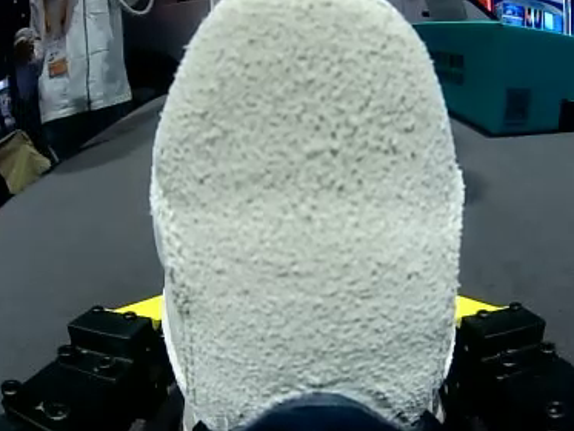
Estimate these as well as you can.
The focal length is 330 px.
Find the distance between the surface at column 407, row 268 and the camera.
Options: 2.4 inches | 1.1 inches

2.4 inches

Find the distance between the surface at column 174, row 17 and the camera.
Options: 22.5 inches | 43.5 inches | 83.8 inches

83.8 inches

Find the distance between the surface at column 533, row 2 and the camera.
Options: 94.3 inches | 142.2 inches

142.2 inches

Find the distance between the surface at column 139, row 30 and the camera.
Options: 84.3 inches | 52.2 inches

84.3 inches

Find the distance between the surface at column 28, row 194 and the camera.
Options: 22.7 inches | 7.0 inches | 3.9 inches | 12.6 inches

12.6 inches

